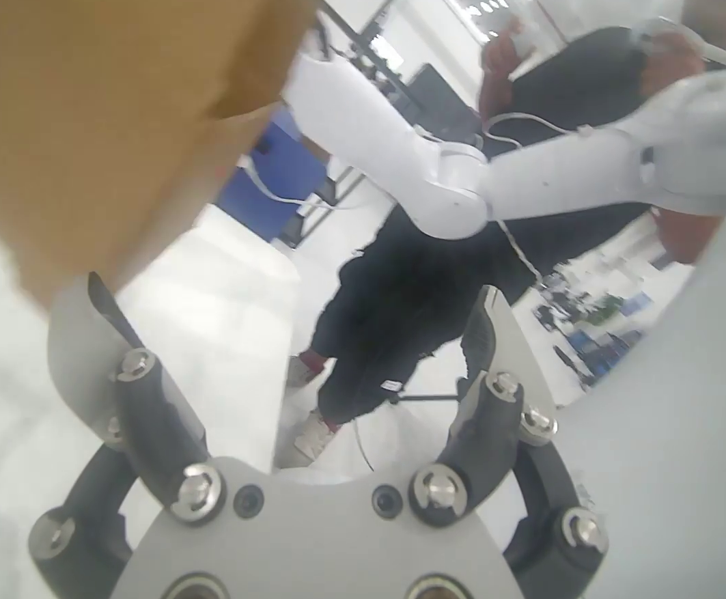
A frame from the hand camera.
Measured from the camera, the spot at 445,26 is 4.86 m away.
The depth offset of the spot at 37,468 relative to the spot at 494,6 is -4.81 m.
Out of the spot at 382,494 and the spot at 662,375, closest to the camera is the spot at 382,494.
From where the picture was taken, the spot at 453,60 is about 5.05 m away.
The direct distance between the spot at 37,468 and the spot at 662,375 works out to 0.47 m.
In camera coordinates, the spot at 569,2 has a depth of 4.56 m.
